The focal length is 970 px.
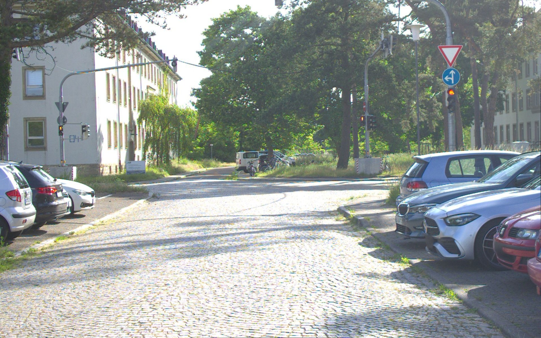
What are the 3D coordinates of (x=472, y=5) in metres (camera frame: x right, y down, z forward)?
(10.72, -8.35, 50.76)

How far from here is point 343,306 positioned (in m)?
9.81

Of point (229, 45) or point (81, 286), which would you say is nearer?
point (81, 286)

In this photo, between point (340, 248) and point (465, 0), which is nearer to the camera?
point (340, 248)

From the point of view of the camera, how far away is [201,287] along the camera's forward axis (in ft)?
36.1

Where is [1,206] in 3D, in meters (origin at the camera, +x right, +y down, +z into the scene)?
(-4.60, 0.69, 16.66)

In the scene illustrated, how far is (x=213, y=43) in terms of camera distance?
7770cm

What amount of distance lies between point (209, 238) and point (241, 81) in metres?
55.2

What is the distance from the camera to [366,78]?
57.5 metres

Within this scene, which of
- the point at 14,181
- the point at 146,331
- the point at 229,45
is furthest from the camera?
the point at 229,45

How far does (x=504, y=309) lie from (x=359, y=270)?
322cm

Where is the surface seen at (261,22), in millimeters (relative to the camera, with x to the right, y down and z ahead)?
(-531, -10975, 74740)

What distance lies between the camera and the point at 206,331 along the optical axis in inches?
327

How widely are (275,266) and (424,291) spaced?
8.34ft

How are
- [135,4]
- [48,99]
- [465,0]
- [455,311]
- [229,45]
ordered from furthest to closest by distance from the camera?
[229,45] > [48,99] > [465,0] > [135,4] > [455,311]

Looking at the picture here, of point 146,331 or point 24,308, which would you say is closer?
point 146,331

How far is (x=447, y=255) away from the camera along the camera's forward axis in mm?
12545

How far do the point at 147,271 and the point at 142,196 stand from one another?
22.8m

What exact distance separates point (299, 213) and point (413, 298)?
1414 centimetres

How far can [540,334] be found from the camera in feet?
27.1

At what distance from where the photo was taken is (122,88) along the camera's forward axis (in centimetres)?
7405

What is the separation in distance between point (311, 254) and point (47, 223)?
8.26 metres

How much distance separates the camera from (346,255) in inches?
571
